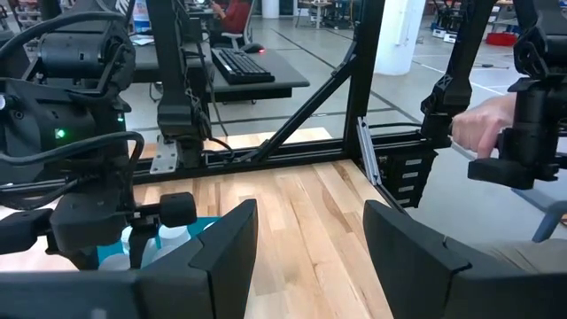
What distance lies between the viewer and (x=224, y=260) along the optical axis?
0.07 metres

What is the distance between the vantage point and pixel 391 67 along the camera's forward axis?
3735 millimetres

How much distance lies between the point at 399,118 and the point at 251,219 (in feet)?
9.14

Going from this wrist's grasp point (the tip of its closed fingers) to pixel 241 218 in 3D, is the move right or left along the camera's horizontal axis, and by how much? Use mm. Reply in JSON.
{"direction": "left", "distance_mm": 24}

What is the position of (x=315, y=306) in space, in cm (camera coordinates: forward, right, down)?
(37.8, 3.9, 19.0)

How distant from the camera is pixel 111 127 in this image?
0.28m

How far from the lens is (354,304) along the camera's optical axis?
381 mm

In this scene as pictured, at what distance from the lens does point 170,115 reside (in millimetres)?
519

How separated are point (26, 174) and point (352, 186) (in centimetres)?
51.9

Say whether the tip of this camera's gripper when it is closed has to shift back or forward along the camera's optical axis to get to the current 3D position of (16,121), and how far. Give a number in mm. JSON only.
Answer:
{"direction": "forward", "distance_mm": 99}

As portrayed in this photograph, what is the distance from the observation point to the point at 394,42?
140.59 inches

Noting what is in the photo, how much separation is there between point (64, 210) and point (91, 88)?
113mm

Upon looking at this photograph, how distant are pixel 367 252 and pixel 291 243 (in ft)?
0.40

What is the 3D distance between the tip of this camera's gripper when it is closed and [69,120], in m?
0.23

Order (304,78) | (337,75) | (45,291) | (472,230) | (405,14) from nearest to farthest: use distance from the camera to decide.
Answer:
1. (45,291)
2. (337,75)
3. (304,78)
4. (472,230)
5. (405,14)

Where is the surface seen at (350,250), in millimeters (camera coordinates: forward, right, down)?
(460, 103, 141)

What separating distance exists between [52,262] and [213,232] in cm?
49.6

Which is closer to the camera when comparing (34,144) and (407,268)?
(407,268)

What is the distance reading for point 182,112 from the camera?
51.9cm

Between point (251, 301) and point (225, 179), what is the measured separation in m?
0.29

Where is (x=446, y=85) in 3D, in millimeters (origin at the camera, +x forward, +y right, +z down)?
(672, 378, -181)

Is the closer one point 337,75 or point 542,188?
point 337,75

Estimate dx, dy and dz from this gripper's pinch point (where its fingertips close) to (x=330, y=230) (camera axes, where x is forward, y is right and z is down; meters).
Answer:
(0.386, 0.066, 0.099)

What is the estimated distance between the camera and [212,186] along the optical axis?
595 mm

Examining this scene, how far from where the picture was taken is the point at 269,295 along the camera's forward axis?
39.0 cm

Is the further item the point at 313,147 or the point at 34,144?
the point at 313,147

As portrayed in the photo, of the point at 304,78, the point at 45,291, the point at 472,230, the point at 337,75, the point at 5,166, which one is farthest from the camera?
the point at 472,230
